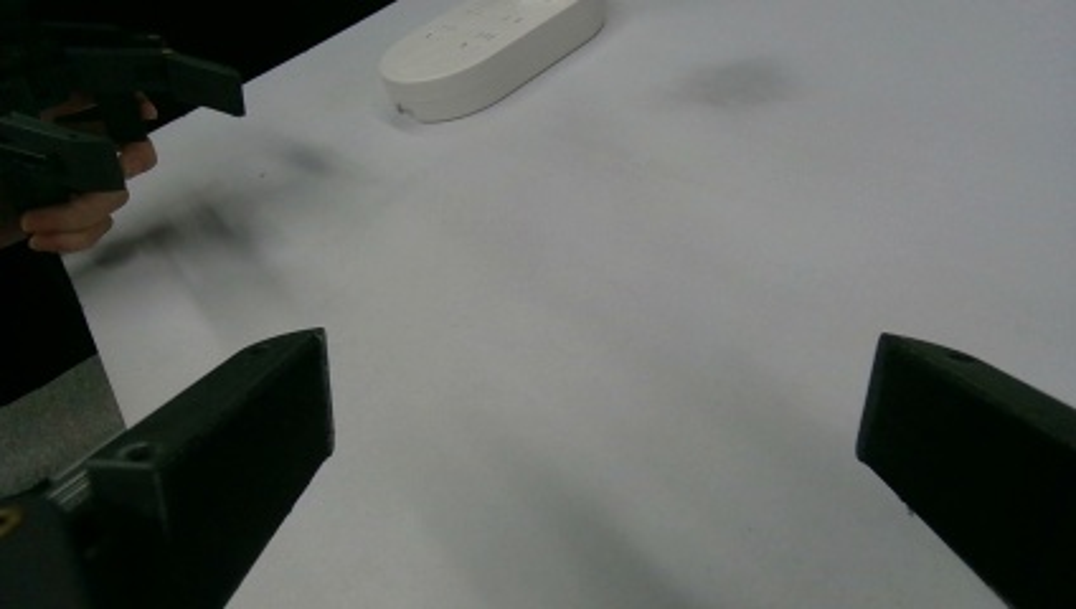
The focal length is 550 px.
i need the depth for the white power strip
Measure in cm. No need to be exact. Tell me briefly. Roughly 35 centimetres.
